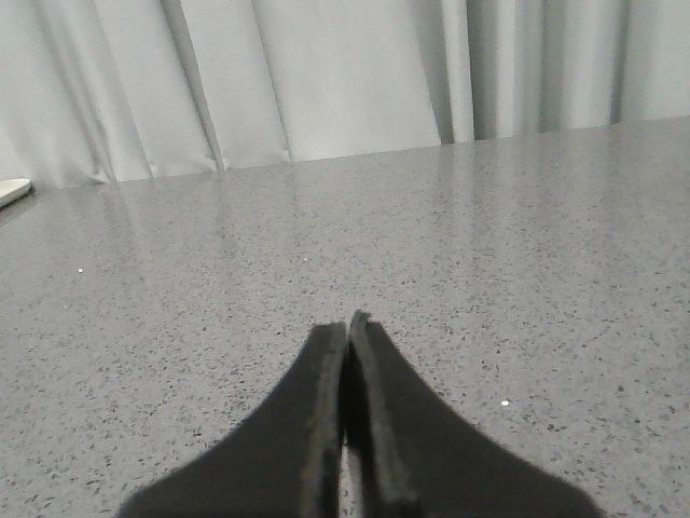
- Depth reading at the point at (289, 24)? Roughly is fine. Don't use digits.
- sixty-three centimetres
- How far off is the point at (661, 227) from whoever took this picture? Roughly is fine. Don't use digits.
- thirty-seven centimetres
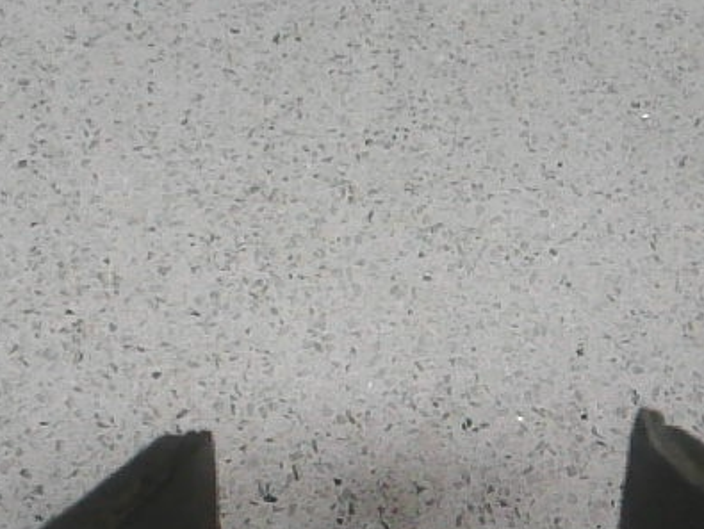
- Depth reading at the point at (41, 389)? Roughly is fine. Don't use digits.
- twenty-four centimetres
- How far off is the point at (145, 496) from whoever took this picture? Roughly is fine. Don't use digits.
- nine centimetres
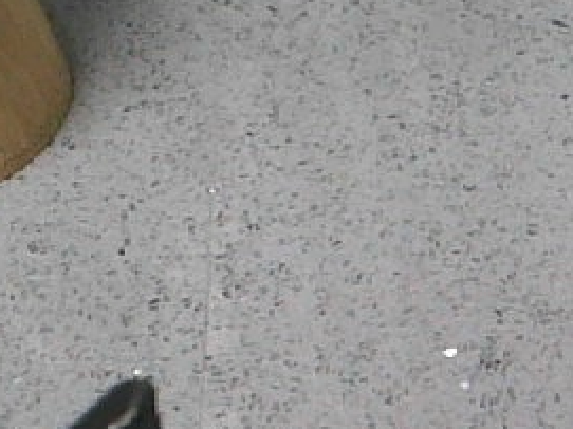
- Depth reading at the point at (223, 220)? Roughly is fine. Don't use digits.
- thirty-four centimetres
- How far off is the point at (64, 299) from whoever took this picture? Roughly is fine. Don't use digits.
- thirty-three centimetres
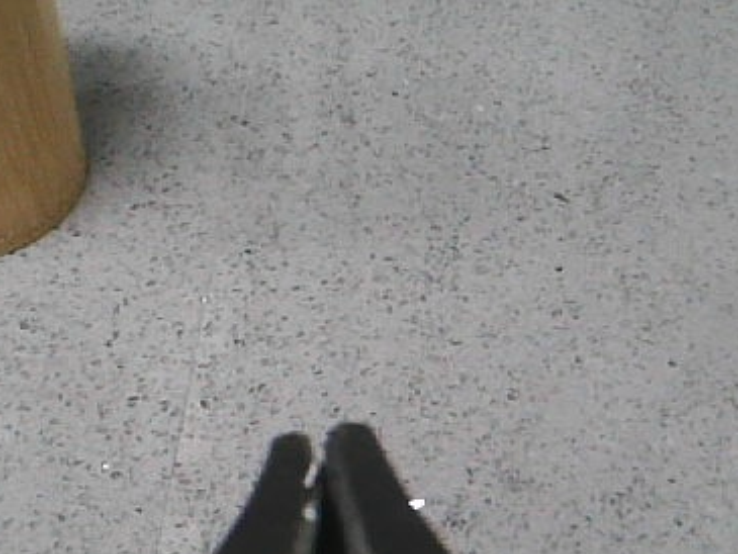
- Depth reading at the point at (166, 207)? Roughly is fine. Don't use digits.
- thirty-five centimetres
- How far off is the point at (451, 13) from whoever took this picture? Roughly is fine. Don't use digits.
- forty-three centimetres
